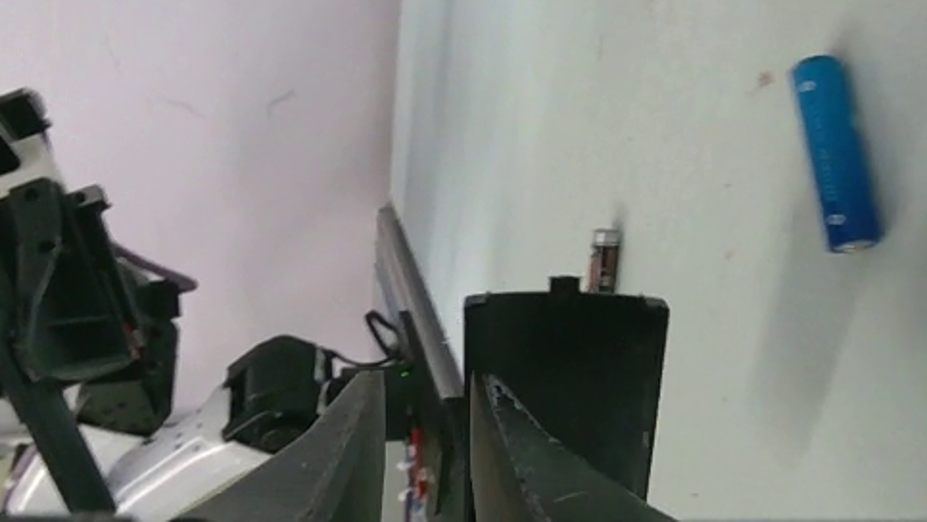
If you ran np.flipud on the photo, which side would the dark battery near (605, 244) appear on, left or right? right
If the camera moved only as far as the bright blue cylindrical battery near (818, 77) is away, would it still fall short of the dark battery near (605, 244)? yes
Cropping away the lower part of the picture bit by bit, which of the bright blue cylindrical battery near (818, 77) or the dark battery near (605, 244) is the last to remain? the bright blue cylindrical battery
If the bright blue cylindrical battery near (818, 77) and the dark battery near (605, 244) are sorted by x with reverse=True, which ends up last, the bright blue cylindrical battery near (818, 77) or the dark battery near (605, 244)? the dark battery
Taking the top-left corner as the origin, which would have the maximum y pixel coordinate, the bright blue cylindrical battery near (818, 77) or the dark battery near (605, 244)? the dark battery
